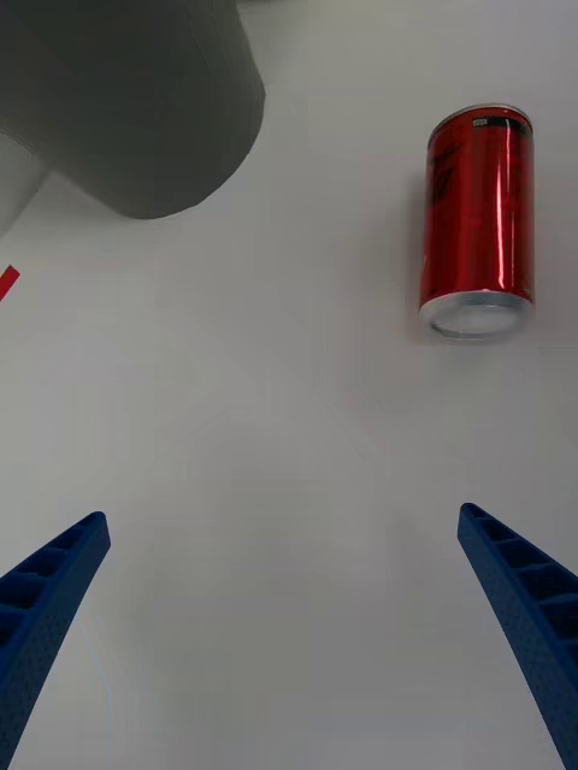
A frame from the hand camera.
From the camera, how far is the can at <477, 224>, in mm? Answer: 213 mm.
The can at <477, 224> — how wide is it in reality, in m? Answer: 0.049 m.
